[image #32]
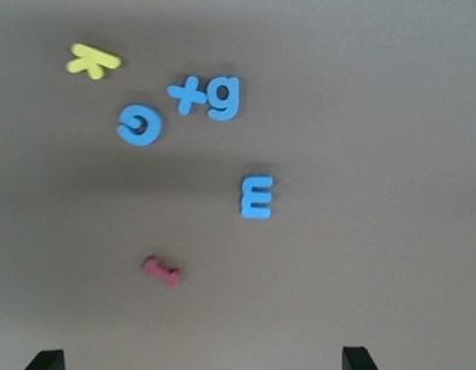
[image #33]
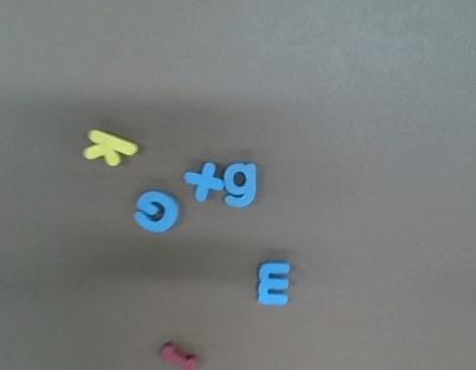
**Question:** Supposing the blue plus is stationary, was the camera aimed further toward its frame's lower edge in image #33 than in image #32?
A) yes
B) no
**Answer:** B) no

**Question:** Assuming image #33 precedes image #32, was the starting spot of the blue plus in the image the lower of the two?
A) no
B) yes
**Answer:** B) yes

